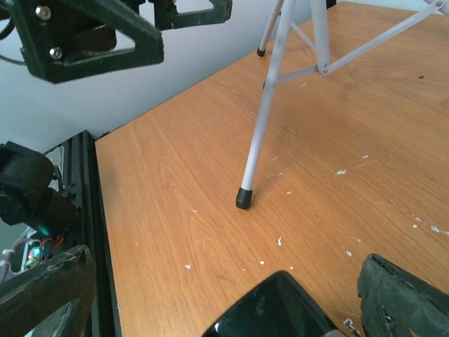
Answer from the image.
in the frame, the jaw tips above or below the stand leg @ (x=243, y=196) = below
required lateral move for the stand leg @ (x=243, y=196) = right
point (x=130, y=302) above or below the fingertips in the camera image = below
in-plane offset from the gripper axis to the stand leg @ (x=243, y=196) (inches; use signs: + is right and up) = 1, -5
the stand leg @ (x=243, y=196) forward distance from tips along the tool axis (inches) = 9
